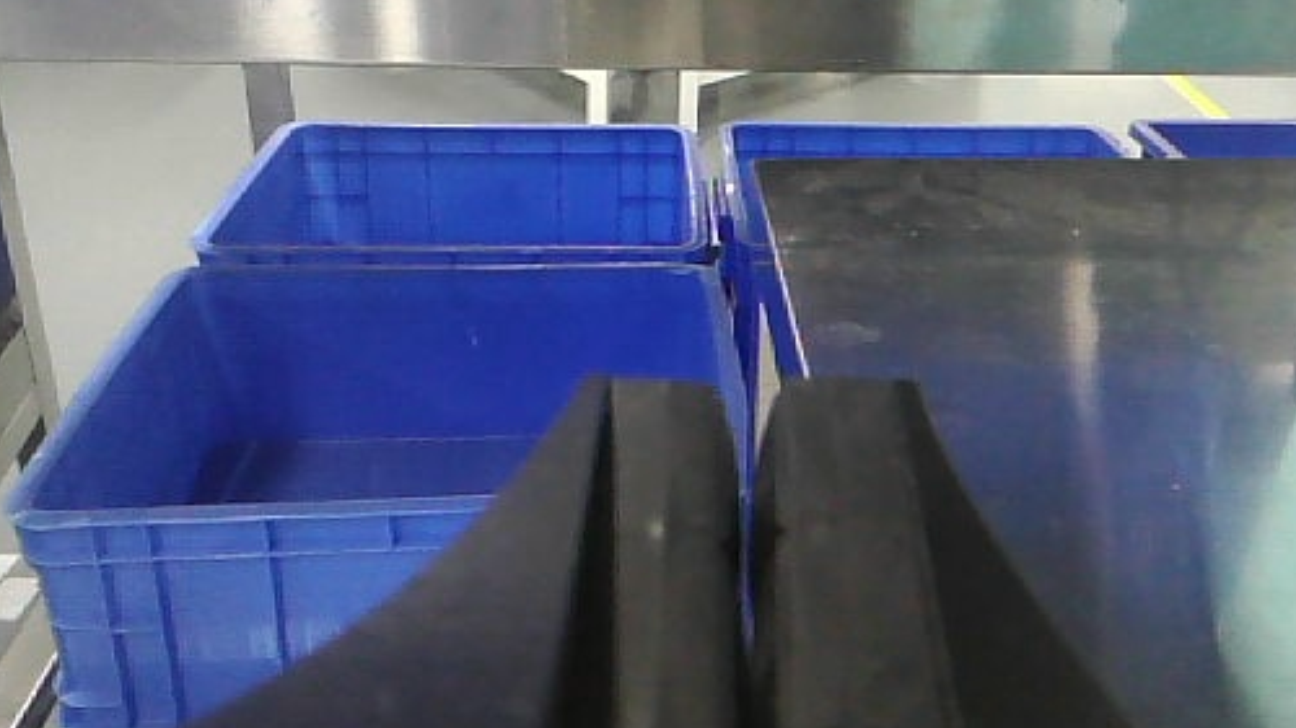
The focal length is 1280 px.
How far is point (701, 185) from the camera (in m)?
1.16
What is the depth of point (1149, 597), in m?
0.33
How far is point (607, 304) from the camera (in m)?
1.00
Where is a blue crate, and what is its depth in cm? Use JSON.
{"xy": [294, 433], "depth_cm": 102.2}
